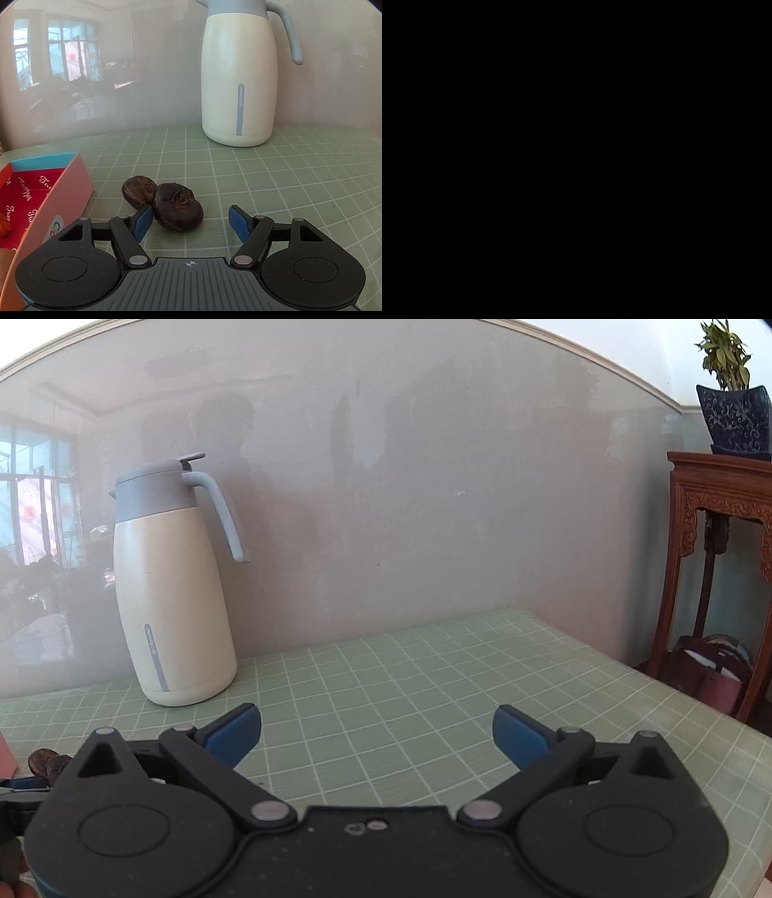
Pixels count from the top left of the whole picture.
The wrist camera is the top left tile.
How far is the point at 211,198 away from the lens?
0.192 m

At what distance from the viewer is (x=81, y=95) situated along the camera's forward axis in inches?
13.63

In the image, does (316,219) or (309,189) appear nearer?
(316,219)

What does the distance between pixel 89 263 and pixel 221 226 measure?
0.426ft

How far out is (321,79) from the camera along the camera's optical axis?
31.3 cm

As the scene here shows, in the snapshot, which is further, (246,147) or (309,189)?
(246,147)

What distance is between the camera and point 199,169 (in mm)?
238

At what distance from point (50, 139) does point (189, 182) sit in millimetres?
463

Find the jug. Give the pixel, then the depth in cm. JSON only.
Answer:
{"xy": [239, 79], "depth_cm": 22.0}

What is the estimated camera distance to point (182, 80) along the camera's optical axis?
1.117ft

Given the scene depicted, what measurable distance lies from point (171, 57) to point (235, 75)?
0.167m

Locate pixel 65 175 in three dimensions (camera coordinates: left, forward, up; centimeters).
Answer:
(12.6, 14.7, -1.1)

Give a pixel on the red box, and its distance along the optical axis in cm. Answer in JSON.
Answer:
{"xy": [51, 191], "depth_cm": 12.2}

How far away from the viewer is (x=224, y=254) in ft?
0.444

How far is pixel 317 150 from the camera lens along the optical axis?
0.855ft

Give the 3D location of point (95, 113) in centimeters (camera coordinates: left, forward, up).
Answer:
(23.1, 37.4, 12.4)

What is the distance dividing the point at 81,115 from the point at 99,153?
171 millimetres

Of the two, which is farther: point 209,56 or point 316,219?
point 209,56

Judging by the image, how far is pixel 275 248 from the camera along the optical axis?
0.129 m
